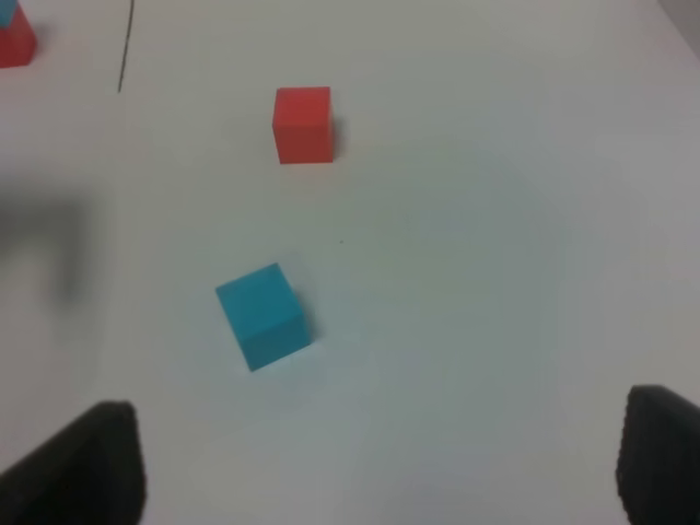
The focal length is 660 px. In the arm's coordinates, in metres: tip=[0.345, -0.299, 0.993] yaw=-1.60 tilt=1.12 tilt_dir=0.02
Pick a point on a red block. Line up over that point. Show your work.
Red block: at (302, 123)
Spot straight below the gripper: below the image
Gap right in the image ≈ -0.046 m
Gap up in the image ≈ 0.330 m
Image right, in the arm's axes = (cos(yaw), sin(yaw)) = (cos(-1.60), sin(-1.60)) = (-0.029, -1.000)
Image up, in the arm's axes = (-sin(yaw), cos(yaw)) = (1.000, -0.029)
Move = gap right × image right + gap up × image up = -0.046 × (-0.029, -1.000) + 0.330 × (1.000, -0.029) = (0.331, 0.036) m
Goal = tip + move = (0.345, -0.299) + (0.331, 0.036) = (0.676, -0.263) m
Length of the move = √(0.331² + 0.036²) = 0.333 m
Lined up to begin with (within 0.02 m)? 0.333 ≥ 0.02, so no
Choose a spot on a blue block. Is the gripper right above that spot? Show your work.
Blue block: at (260, 305)
Spot straight below the gripper: below the image
Gap right in the image ≈ -0.066 m
Gap up in the image ≈ 0.177 m
Image right, in the arm's axes = (cos(yaw), sin(yaw)) = (cos(-1.60), sin(-1.60)) = (-0.029, -1.000)
Image up, in the arm's axes = (-sin(yaw), cos(yaw)) = (1.000, -0.029)
Move = gap right × image right + gap up × image up = -0.066 × (-0.029, -1.000) + 0.177 × (1.000, -0.029) = (0.179, 0.061) m
Goal = tip + move = (0.345, -0.299) + (0.179, 0.061) = (0.524, -0.238) m
Length of the move = √(0.179² + 0.061²) = 0.189 m
Lined up (within 0.02 m)? 0.189 ≥ 0.02, so no
